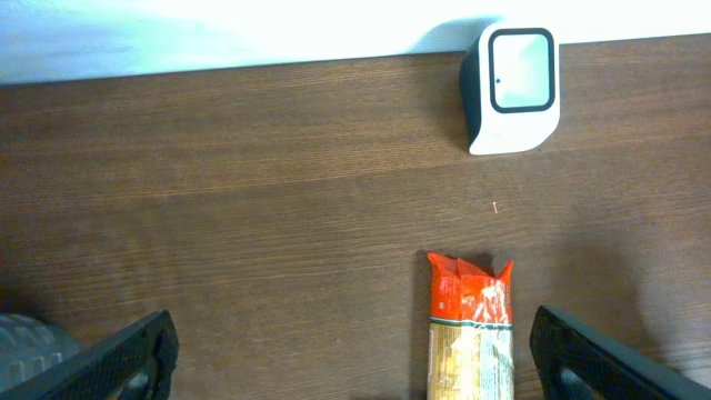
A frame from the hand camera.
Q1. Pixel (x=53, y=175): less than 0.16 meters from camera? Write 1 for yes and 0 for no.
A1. 0

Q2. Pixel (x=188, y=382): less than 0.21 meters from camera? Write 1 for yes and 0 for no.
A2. 0

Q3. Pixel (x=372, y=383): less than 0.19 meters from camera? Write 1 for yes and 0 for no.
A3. 0

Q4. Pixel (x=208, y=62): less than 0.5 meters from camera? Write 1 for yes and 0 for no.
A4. 1

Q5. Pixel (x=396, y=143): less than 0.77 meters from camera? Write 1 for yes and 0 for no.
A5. 1

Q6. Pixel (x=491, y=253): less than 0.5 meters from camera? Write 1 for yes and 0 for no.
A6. 1

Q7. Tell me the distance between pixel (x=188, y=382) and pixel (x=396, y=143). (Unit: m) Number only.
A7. 0.334

